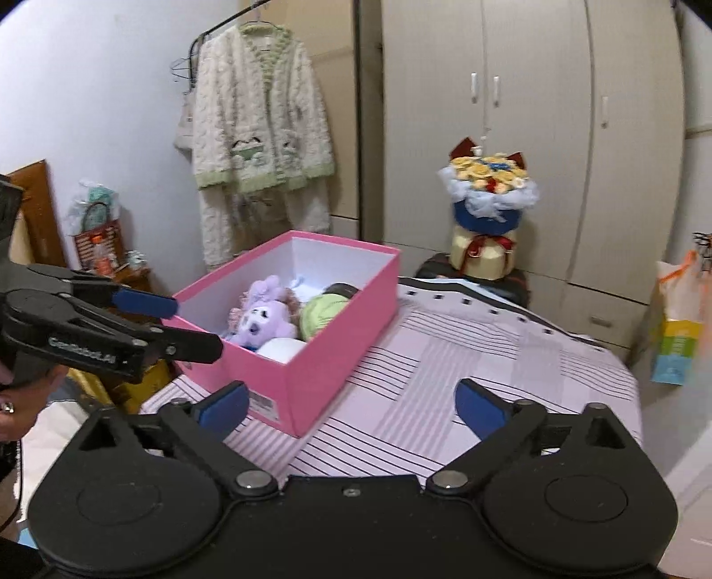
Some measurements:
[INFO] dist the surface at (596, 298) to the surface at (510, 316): 70.4 centimetres
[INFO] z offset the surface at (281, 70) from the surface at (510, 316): 44.1 centimetres
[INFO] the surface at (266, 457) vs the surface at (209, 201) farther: the surface at (209, 201)
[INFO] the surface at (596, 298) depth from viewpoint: 93.5 centimetres
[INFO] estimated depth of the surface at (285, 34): 91.6 centimetres
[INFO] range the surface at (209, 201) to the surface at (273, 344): 91.1 centimetres
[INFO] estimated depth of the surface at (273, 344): 35.1 centimetres
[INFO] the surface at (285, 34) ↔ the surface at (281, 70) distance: 16.2 centimetres
